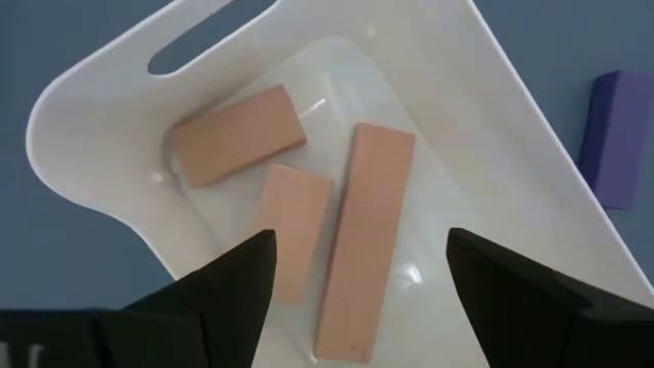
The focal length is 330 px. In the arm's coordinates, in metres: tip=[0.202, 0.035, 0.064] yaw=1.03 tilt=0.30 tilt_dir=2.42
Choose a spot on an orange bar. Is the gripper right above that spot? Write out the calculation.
Orange bar: pixel (382, 154)
Going straight down, the gripper lands at: (342, 213)
Error right in the picture ~ 0.021 m
Error up in the picture ~ 0.030 m
Picture right, in the arm's axes = (cos(yaw), sin(yaw)) = (cos(1.03), sin(1.03)) = (0.515, 0.857)
Picture up, in the arm's axes = (-sin(yaw), cos(yaw)) = (-0.857, 0.515)
Move = error right * picture right + error up * picture up = 0.021 * (0.515, 0.857) + 0.030 * (-0.857, 0.515) = (-0.015, 0.033) m
Goal = tip + move = (0.202, 0.035) + (-0.015, 0.033) = (0.187, 0.068) m
Distance to move = sqrt((-0.015)**2 + 0.033**2) = 0.036 m
Lined up (within 0.02 m)? 0.036 >= 0.02, so no
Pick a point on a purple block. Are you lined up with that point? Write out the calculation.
Purple block: pixel (623, 90)
Going straight down, the gripper lands at: (342, 213)
Error right in the picture ~ 0.161 m
Error up in the picture ~ 0.068 m
Picture right, in the arm's axes = (cos(yaw), sin(yaw)) = (cos(1.03), sin(1.03)) = (0.515, 0.857)
Picture up, in the arm's axes = (-sin(yaw), cos(yaw)) = (-0.857, 0.515)
Move = error right * picture right + error up * picture up = 0.161 * (0.515, 0.857) + 0.068 * (-0.857, 0.515) = (0.025, 0.173) m
Goal = tip + move = (0.202, 0.035) + (0.025, 0.173) = (0.227, 0.208) m
Distance to move = sqrt(0.025**2 + 0.173**2) = 0.175 m
Lined up (within 0.02 m)? 0.175 >= 0.02, so no
